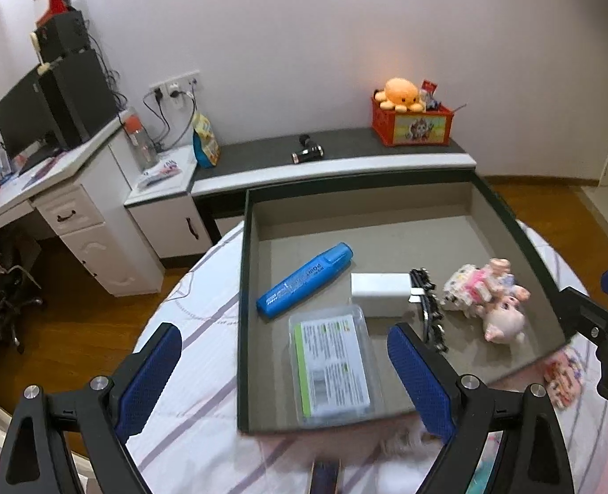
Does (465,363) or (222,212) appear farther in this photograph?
(222,212)

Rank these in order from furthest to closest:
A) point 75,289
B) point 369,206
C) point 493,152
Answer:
point 493,152 → point 75,289 → point 369,206

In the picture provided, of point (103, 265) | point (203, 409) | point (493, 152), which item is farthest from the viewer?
point (493, 152)

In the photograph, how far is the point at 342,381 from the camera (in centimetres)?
16.7

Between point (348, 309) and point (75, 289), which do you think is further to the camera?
point (75, 289)

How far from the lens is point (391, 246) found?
11.17 inches

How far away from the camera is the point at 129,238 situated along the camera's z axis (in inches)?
37.38

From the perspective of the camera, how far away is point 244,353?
0.563 ft

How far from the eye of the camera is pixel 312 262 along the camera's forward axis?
25.7cm

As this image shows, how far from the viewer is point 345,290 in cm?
25.1

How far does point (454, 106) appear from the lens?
1.117 meters

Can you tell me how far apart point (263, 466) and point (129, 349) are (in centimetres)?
110.2

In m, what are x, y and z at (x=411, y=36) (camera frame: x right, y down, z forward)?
(0.495, -0.915, 0.867)

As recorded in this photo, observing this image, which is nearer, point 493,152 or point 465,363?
point 465,363

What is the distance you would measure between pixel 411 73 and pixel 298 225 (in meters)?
1.155

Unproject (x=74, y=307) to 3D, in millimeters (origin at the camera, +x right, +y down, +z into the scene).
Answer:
(-1264, 338, 1094)

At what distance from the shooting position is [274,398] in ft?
0.621

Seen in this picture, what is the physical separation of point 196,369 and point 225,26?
1.164 metres

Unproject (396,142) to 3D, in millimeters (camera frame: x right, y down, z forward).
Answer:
(396, -436, 1044)

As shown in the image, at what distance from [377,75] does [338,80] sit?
184 mm

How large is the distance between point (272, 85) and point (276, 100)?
7.1 centimetres

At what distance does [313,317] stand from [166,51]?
1.205 meters

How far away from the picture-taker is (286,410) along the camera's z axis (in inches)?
7.17
